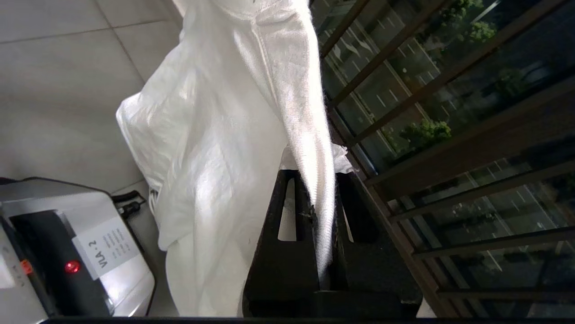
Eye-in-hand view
The depth of the white label at (103, 249) is 57 cm.
The estimated distance from the spot at pixel (406, 219) to the white label at (103, 249) is 75 cm.
Comparing the spot at pixel (489, 292) with the spot at pixel (43, 299), the nearer to the camera is the spot at pixel (43, 299).
The camera sees the spot at pixel (406, 219) at a depth of 83 cm.
Going straight from the spot at pixel (489, 292) to the spot at pixel (302, 112) covers 88 cm.
The depth of the spot at pixel (302, 112) is 10 cm.
